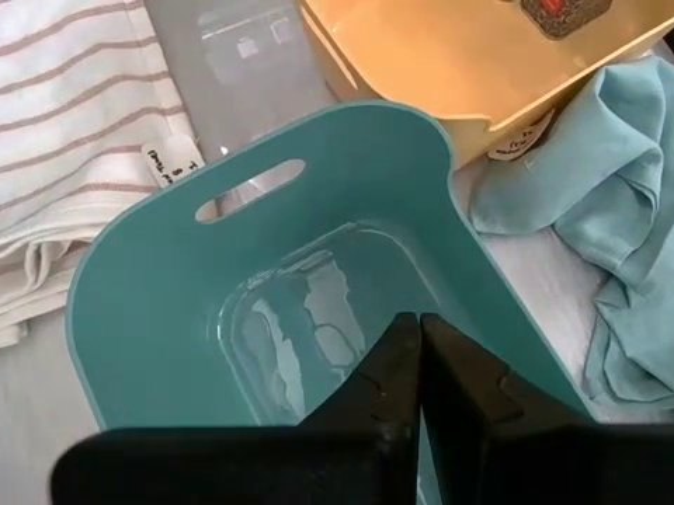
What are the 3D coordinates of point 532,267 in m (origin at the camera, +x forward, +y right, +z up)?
(0.306, 0.137, -0.010)

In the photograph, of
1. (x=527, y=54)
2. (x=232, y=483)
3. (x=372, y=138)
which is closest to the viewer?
(x=232, y=483)

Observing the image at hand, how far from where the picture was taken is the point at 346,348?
0.976 feet

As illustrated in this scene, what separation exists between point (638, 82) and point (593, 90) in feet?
0.127

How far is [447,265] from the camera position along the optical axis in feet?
0.930

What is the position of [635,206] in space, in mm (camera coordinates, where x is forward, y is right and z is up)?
(277, 194, 30)

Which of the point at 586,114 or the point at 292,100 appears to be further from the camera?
the point at 292,100

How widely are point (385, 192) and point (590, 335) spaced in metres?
0.170

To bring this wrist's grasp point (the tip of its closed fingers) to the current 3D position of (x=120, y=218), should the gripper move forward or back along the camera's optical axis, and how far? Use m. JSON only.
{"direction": "forward", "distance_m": 0.094}

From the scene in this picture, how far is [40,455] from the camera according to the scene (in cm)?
30.3

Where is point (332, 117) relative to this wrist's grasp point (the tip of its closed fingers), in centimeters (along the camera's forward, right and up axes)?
(9.4, -2.2, 7.9)

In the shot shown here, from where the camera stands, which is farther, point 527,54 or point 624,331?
point 527,54

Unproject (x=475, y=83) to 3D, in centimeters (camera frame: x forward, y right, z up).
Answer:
(33.7, 10.6, 12.9)

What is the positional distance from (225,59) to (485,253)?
259mm

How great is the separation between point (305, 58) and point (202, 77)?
0.081 meters

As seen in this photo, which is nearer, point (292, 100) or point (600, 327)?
point (600, 327)

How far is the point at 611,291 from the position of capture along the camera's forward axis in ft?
0.938

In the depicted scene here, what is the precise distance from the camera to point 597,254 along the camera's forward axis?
0.905ft

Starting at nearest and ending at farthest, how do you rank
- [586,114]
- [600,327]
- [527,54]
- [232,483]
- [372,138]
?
1. [232,483]
2. [372,138]
3. [586,114]
4. [600,327]
5. [527,54]

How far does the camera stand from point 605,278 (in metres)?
0.299

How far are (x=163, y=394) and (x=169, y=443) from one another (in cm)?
22.7

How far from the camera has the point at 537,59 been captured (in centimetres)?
33.8

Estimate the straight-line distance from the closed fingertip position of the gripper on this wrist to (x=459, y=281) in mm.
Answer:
177

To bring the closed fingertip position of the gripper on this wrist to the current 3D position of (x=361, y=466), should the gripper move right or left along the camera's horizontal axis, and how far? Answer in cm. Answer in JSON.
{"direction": "left", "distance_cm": 1.9}

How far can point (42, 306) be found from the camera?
31.2 cm

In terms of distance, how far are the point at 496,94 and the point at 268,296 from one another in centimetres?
22.4

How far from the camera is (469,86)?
1.105 feet
